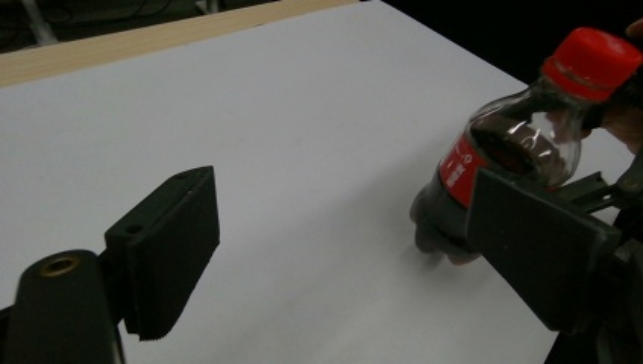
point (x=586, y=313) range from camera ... 69 millimetres.
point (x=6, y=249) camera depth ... 226 millimetres.
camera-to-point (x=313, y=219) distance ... 286 millimetres.
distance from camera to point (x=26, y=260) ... 224 millimetres.
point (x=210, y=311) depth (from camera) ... 225 millimetres.
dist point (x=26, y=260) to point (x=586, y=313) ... 302 millimetres.
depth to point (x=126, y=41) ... 402 millimetres.
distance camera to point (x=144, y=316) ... 71 millimetres.
